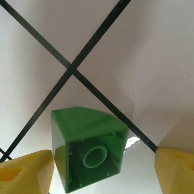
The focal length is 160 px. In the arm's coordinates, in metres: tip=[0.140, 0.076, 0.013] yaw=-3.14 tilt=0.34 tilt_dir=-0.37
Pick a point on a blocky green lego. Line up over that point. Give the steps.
Blocky green lego: pixel (86, 137)
Going straight down, the gripper lands at: (104, 157)
Offset right in the image ≈ -0.002 m
Offset up in the image ≈ 0.024 m
Image right, in the arm's axes = (cos(yaw), sin(yaw)) = (cos(-3.14), sin(-3.14)) = (-1.000, -0.002)
Image up, in the arm's axes = (-sin(yaw), cos(yaw)) = (0.002, -1.000)
Move = offset right × image right + offset up × image up = -0.002 × (-1.000, -0.002) + 0.024 × (0.002, -1.000) = (0.002, -0.024) m
New position = tip + move = (0.140, 0.076) + (0.002, -0.024) = (0.142, 0.052) m
Distance to move = √(0.002² + (-0.024)²) = 0.024 m
Lined up before moving (within 0.02 m)? 0.024 ≥ 0.02, so no
